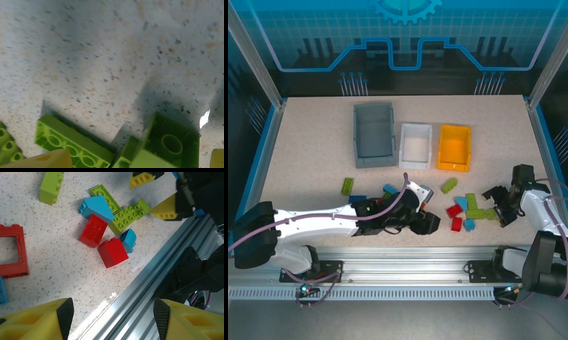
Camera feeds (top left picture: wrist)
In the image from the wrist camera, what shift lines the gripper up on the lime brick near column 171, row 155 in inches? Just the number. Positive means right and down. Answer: [0.6, 0.0]
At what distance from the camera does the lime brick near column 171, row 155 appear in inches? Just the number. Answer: 3.7
